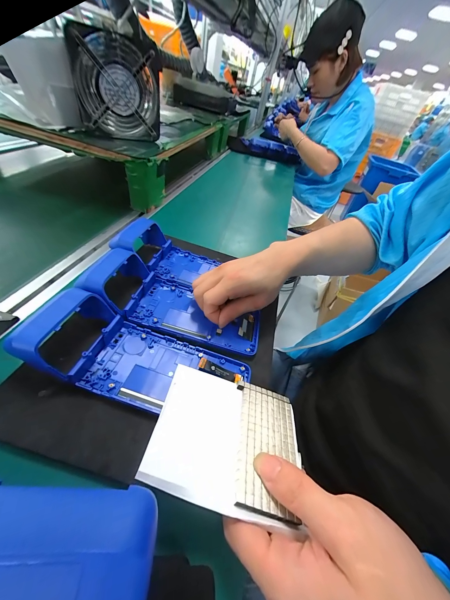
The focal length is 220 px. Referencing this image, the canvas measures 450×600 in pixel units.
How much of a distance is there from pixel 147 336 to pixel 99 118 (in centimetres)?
45.6

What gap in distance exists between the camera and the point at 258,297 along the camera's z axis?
274 mm

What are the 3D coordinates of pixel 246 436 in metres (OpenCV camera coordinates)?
(0.017, 0.110, 0.179)

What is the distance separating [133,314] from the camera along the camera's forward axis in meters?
0.274

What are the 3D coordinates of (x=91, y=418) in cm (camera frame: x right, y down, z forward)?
(-12.1, 10.7, 20.1)

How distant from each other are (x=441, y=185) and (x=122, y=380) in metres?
0.396

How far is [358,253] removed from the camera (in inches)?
13.09

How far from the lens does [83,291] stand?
234mm

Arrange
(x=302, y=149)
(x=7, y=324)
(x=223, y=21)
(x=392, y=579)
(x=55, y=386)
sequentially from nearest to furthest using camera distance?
(x=392, y=579) < (x=55, y=386) < (x=7, y=324) < (x=302, y=149) < (x=223, y=21)

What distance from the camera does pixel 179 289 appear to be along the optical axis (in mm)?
320

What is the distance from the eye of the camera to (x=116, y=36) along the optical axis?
35.4 cm

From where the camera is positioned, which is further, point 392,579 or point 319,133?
point 319,133

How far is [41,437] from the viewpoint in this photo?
18.4cm

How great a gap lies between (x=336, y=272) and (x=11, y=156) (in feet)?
2.592

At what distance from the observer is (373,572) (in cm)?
11.1

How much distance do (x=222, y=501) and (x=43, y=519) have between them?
0.331 ft

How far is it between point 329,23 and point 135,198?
0.985 meters

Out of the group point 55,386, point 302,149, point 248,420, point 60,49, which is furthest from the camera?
point 302,149

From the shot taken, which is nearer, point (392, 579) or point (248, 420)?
point (392, 579)

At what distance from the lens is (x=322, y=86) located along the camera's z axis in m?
0.891

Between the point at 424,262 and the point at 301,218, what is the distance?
114.0 cm

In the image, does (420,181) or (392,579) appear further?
(420,181)

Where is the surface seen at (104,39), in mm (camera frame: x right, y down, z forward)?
(-191, -411, 352)
